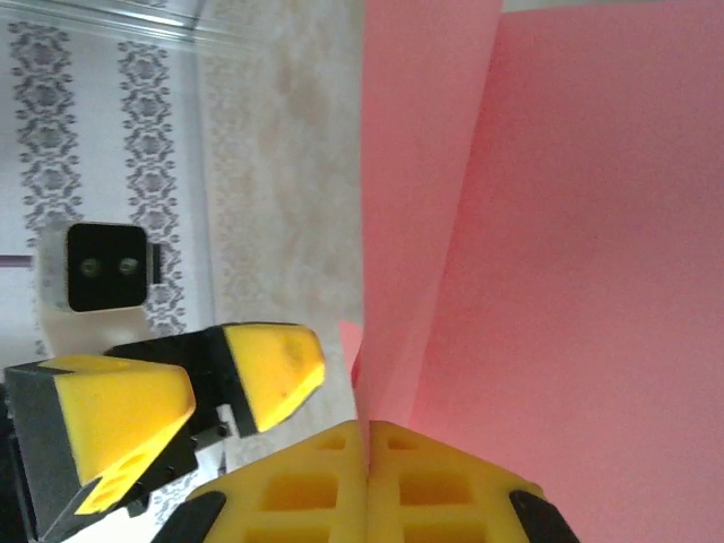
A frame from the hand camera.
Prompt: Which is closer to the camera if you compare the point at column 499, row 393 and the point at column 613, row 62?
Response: the point at column 613, row 62

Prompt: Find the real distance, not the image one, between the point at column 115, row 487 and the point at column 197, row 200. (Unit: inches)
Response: 25.5 in

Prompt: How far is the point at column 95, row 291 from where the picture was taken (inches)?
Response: 8.2 in

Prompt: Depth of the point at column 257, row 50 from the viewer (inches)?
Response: 17.1 in

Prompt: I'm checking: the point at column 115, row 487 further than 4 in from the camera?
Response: yes

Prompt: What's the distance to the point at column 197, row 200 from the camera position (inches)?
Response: 29.0 in

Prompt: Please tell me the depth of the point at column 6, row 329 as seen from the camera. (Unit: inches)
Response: 24.0 in

